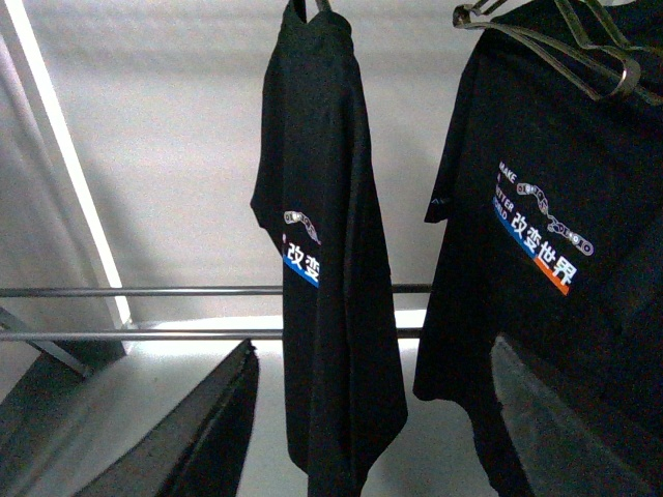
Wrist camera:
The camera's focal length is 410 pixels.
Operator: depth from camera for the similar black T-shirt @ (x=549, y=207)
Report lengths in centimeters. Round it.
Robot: 52 centimeters
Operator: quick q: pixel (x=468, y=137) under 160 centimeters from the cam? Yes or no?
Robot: yes
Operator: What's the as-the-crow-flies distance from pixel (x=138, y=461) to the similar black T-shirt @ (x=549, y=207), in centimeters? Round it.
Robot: 56 centimeters
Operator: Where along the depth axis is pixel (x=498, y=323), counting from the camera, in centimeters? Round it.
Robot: 66 centimeters
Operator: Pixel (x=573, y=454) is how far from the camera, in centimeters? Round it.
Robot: 7 centimeters
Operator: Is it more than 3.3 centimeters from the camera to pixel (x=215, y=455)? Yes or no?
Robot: yes
